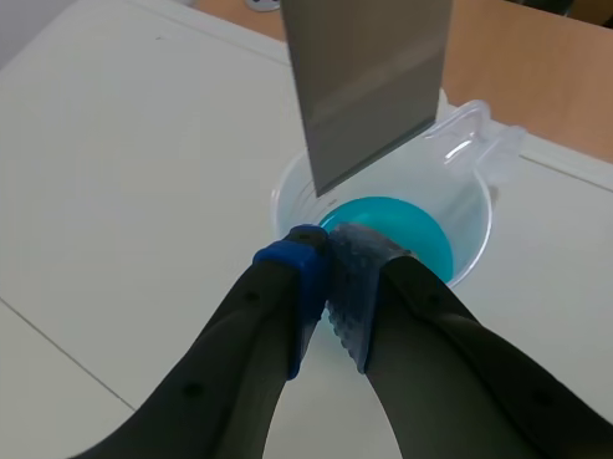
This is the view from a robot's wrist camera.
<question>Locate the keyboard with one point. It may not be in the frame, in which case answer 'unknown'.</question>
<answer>unknown</answer>
